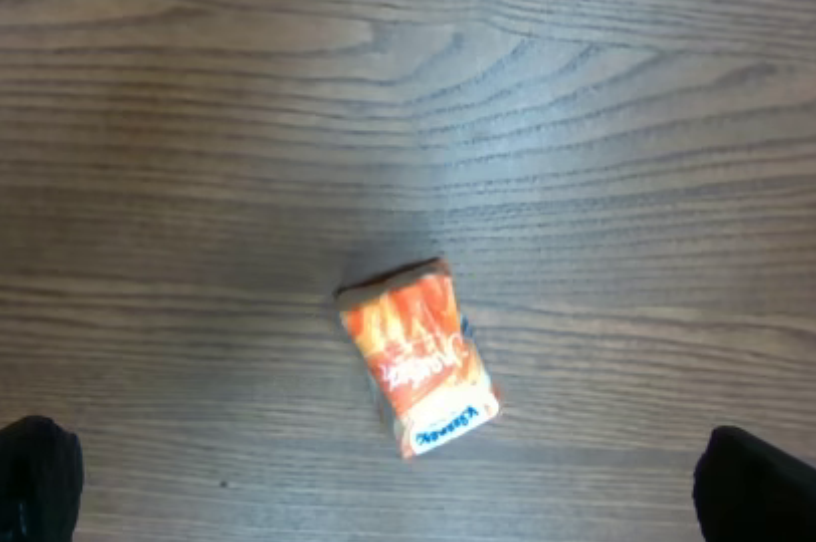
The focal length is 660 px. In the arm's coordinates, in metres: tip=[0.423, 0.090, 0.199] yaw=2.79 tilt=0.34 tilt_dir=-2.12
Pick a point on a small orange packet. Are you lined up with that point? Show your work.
Small orange packet: pixel (400, 312)
Spot straight below the gripper: (349, 243)
Gap right in the picture ≈ 0.021 m
Gap up in the picture ≈ -0.024 m
Picture right, in the arm's axes = (cos(yaw), sin(yaw)) = (cos(2.79), sin(2.79)) = (-0.939, 0.344)
Picture up, in the arm's axes = (-sin(yaw), cos(yaw)) = (-0.344, -0.939)
Move = gap right × picture right + gap up × picture up = 0.021 × (-0.939, 0.344) + (-0.024) × (-0.344, -0.939) = (-0.011, 0.030) m
Goal = tip + move = (0.423, 0.090) + (-0.011, 0.030) = (0.412, 0.120) m
Length of the move = √((-0.011)² + 0.030²) = 0.032 m
Lined up (within 0.02 m)? 0.032 ≥ 0.02, so no
